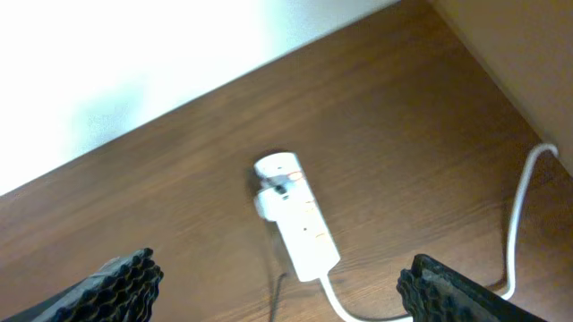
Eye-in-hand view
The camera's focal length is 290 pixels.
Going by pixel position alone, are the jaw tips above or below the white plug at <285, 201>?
Below.
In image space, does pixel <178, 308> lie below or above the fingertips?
Below.
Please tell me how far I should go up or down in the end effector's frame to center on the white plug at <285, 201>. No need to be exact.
Down by 17 cm.
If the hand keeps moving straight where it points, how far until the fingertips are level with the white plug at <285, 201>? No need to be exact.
30 cm.
